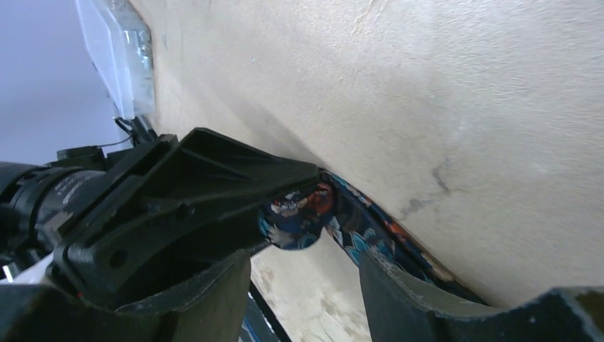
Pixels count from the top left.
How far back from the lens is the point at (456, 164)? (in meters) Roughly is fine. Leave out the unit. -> 0.13
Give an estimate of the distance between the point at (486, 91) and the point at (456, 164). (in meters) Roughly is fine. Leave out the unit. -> 0.03
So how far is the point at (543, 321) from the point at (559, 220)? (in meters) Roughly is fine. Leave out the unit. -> 0.09
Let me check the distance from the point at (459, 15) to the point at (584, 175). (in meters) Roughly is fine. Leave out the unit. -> 0.07
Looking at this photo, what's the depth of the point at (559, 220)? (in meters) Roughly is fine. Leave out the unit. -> 0.11
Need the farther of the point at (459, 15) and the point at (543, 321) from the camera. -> point at (459, 15)
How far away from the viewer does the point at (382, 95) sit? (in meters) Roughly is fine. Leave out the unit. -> 0.15
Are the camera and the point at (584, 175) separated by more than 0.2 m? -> No
